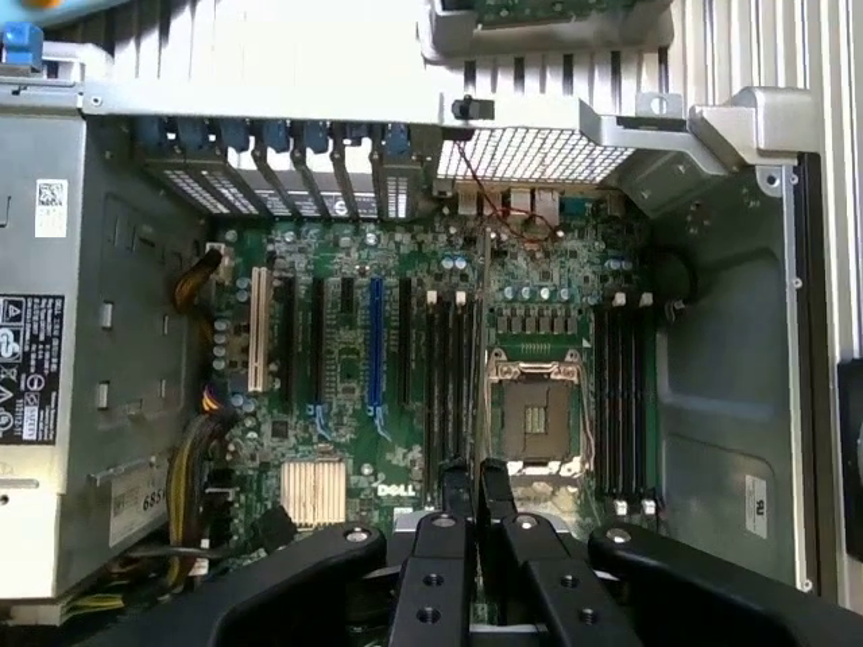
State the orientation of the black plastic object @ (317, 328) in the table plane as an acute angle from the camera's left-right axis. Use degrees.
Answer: roughly 89°
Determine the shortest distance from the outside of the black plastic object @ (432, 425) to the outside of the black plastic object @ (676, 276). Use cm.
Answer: roughly 16.2 cm
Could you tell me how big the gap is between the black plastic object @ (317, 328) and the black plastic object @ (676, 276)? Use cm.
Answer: roughly 24.0 cm
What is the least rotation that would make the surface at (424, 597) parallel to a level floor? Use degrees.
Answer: roughly 80°
